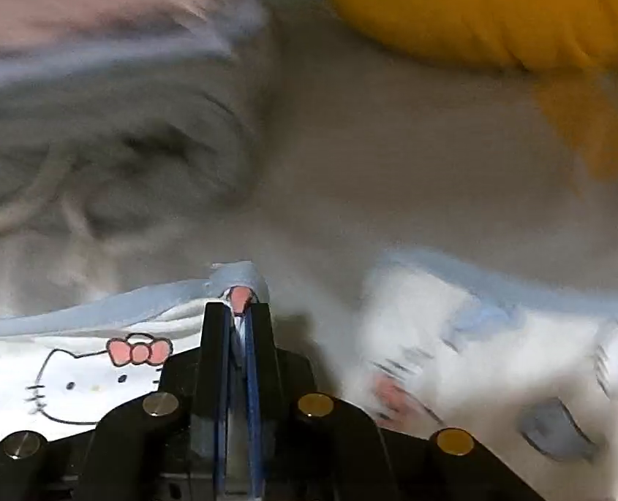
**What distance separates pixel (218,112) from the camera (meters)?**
Depth: 0.197 meters.

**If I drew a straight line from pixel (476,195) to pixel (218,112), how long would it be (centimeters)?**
It comes to 12.6 centimeters.

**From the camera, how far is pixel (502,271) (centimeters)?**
I'd estimate 16.7 centimeters.

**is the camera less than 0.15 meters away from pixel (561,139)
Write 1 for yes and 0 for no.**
0

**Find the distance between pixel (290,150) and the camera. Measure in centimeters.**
The depth is 24.1 centimeters.

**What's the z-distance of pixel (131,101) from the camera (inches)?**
The depth is 7.6 inches.

